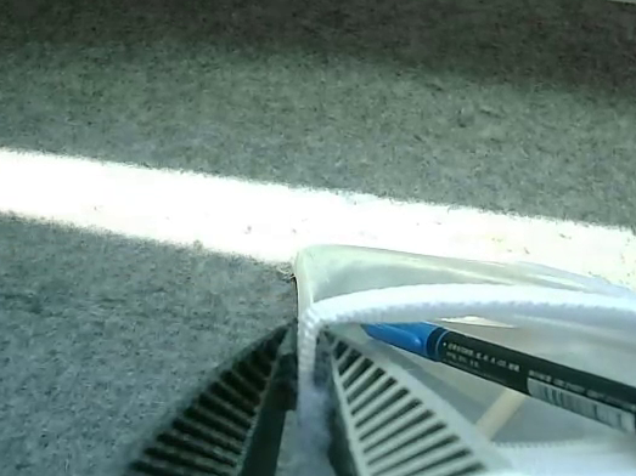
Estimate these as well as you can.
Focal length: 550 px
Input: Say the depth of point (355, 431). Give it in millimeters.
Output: 92 mm
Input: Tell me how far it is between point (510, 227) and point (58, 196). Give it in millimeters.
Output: 246 mm
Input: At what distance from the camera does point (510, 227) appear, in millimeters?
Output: 316 mm
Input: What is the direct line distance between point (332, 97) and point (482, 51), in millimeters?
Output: 110 mm
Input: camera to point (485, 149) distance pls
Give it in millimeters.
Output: 334 mm
